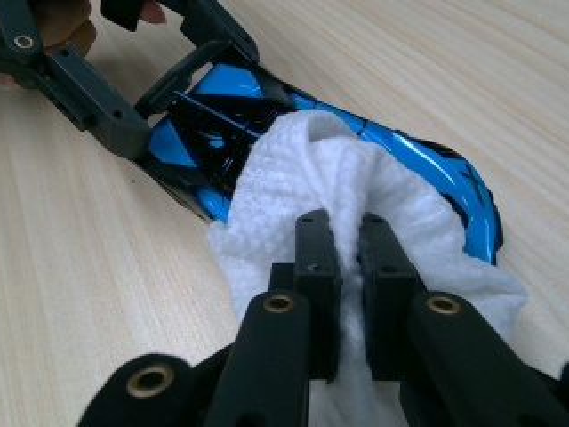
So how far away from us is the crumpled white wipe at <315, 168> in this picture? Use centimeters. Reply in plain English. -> It's roughly 10.3 centimetres from the lens.
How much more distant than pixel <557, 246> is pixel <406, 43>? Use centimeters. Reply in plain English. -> Pixel <406, 43> is 7.3 centimetres farther back.
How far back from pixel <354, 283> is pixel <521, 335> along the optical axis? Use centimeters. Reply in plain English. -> Close to 3.0 centimetres.
